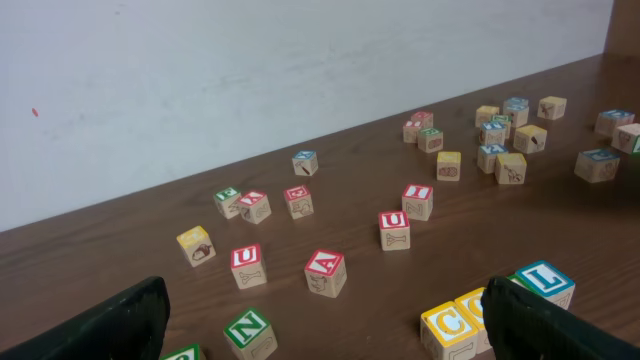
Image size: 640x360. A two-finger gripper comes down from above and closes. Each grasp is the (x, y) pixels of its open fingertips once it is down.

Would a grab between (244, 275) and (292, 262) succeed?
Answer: No

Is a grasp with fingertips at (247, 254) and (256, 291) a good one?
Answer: Yes

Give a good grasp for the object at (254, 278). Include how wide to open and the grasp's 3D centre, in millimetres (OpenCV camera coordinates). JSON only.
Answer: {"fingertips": [[227, 278], [275, 265]], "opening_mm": 52, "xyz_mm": [-74, 96, 342]}

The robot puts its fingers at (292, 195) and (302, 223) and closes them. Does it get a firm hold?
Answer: Yes

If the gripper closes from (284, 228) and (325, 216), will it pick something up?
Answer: No

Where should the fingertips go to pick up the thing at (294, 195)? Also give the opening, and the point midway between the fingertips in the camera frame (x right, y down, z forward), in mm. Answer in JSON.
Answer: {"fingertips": [[280, 213], [318, 202]], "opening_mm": 52, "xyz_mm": [-30, 36, 431]}

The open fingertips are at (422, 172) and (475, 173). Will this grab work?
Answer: Yes

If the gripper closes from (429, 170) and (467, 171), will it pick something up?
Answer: Yes

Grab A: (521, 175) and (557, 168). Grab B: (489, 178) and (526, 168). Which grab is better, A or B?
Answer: B

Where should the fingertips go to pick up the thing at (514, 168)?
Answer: [[480, 178], [530, 165]]

